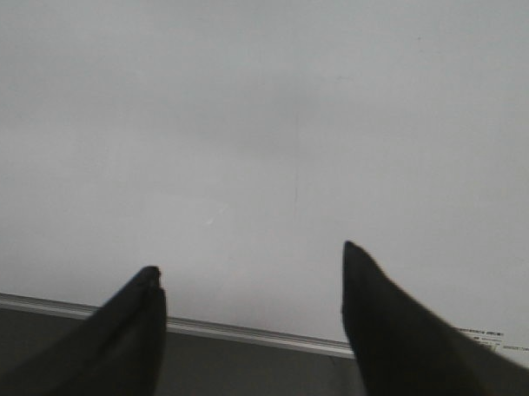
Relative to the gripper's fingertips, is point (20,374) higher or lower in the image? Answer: Point (20,374) is lower in the image.
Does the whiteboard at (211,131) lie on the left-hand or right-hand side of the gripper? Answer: To center on the whiteboard at (211,131), the arm must translate left.
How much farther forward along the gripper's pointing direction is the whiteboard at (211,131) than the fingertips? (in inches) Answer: Counting only the direction the gripper points, the whiteboard at (211,131) is ahead of the jaw tips by 8.8 in.
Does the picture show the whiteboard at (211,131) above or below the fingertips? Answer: In the picture, the whiteboard at (211,131) is above the fingertips.
